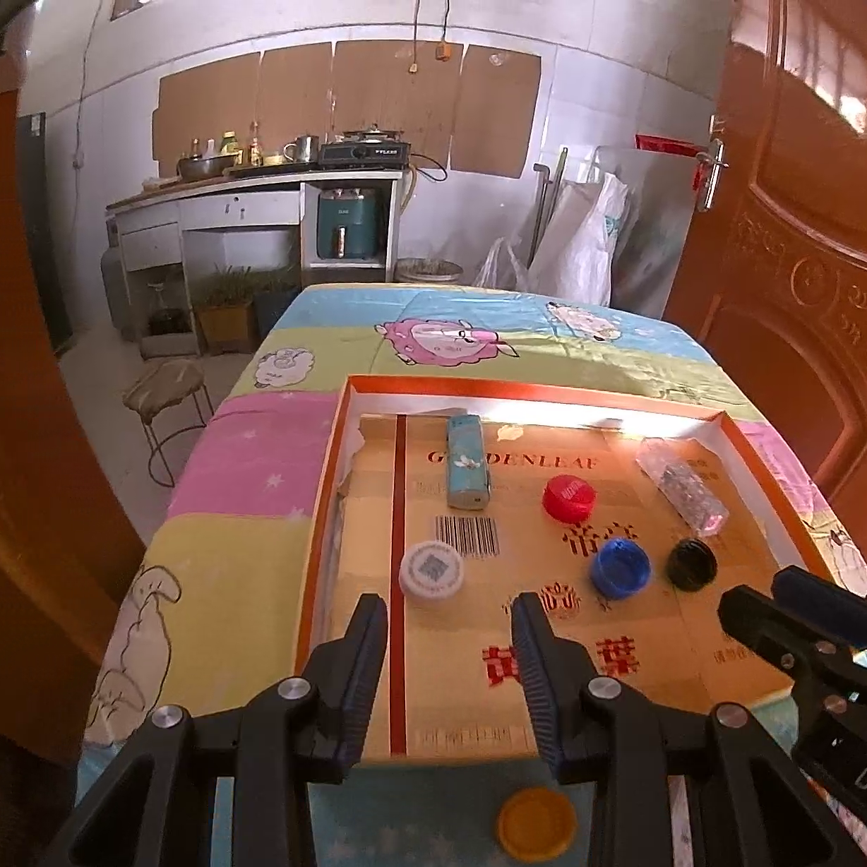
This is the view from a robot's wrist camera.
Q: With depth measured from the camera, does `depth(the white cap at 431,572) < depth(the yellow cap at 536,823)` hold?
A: no
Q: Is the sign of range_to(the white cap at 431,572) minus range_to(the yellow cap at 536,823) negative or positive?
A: positive
